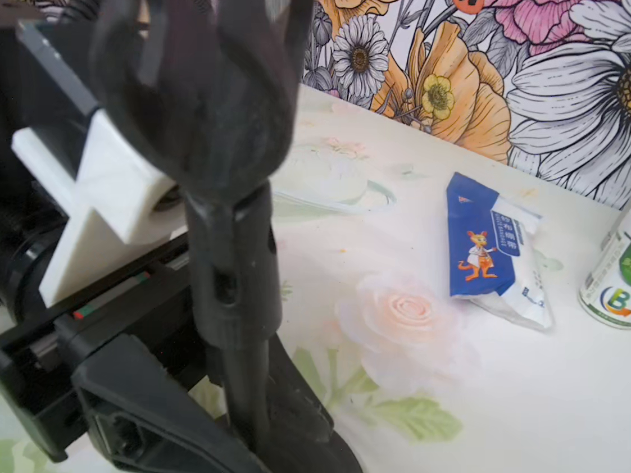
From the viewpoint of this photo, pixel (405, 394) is 23.5 cm away.
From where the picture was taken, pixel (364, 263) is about 33.3 cm away.
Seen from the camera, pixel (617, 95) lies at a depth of 44.6 cm.
